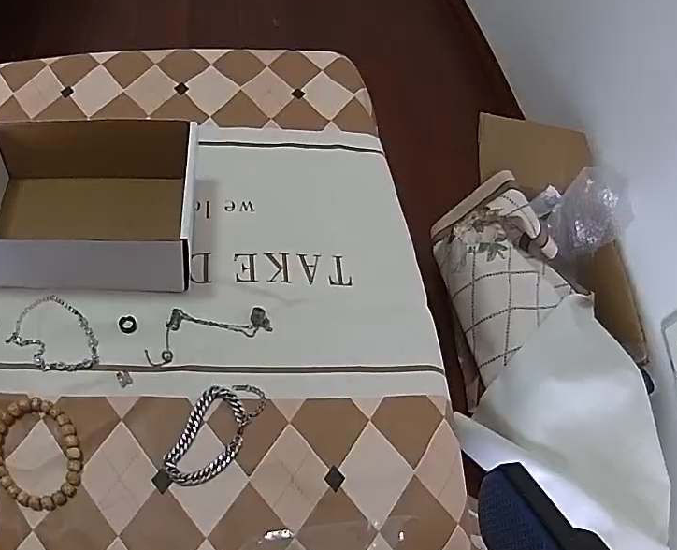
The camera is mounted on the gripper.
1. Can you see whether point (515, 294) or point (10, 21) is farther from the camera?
Point (10, 21)
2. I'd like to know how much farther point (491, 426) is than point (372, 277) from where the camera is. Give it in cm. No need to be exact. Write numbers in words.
Twenty-seven centimetres
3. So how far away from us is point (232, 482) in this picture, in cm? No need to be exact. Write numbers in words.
Thirty-eight centimetres
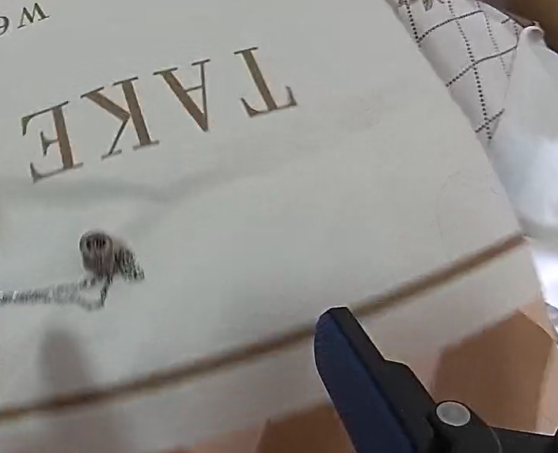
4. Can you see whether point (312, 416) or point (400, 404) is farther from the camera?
Point (312, 416)
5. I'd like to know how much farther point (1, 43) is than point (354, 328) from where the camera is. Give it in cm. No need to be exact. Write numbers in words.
Five centimetres
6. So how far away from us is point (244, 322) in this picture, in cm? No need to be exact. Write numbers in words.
Fifteen centimetres
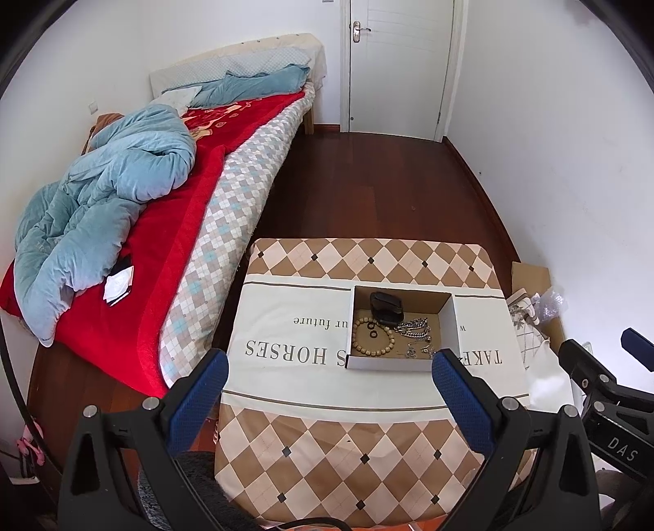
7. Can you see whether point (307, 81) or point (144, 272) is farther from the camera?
Point (307, 81)
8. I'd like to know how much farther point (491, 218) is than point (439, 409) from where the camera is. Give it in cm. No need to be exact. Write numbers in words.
Ninety-four centimetres
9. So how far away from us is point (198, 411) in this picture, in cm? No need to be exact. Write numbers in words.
Eight centimetres
